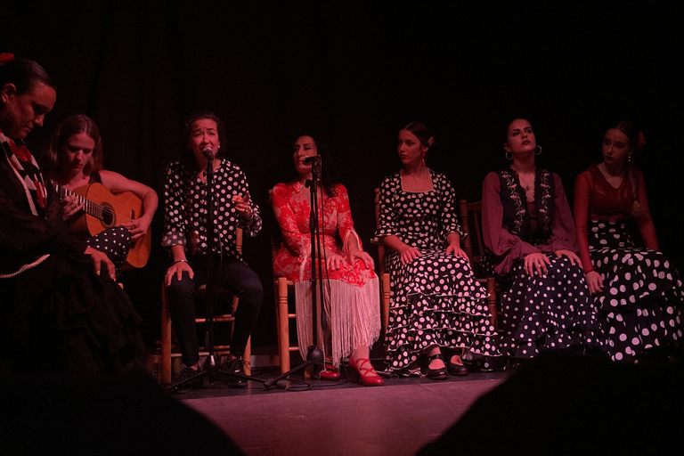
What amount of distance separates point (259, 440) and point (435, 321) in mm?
1596

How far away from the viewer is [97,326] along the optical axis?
221 centimetres

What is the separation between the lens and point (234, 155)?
3.84 m

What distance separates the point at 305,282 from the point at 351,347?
17.6 inches

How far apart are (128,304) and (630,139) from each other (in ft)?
9.93

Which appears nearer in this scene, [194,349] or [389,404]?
[389,404]

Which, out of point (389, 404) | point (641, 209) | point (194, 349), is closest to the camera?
point (389, 404)

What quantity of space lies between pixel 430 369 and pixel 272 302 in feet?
4.06

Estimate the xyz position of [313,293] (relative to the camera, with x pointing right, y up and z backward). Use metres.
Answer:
(-0.14, -0.33, -3.00)

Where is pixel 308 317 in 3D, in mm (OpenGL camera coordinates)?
(-187, -501, -3289)

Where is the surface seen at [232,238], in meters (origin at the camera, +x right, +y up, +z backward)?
(-0.64, -0.06, -3.42)

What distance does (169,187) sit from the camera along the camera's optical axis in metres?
3.36

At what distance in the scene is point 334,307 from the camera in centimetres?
326

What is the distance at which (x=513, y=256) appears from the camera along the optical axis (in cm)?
339

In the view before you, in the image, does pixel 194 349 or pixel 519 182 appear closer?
pixel 194 349

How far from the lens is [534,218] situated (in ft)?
11.7

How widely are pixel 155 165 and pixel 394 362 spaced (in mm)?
1875

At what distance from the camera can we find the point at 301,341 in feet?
10.8

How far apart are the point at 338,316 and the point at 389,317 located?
0.34 meters

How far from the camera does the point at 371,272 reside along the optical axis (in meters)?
3.41

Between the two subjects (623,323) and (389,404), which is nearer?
(389,404)

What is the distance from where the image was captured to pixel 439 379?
3031 millimetres

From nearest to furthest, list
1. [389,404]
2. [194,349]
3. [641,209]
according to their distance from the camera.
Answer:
[389,404], [194,349], [641,209]
